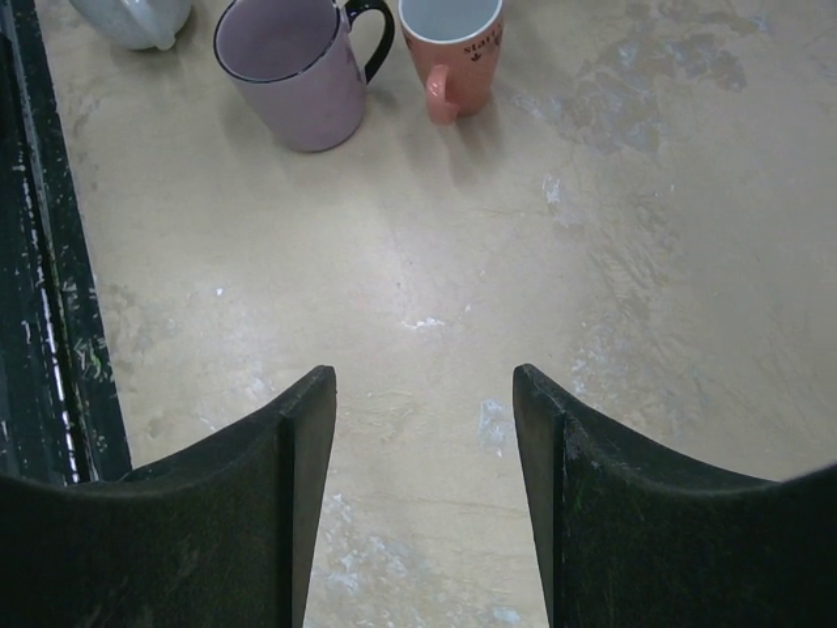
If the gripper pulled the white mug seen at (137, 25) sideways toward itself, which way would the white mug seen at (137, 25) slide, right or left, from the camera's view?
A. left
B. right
B. right

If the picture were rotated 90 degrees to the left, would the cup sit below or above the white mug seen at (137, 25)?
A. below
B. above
B. above

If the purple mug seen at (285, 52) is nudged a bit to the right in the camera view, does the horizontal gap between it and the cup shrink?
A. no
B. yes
B. yes

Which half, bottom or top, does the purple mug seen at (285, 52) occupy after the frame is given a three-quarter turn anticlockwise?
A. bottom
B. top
B. top

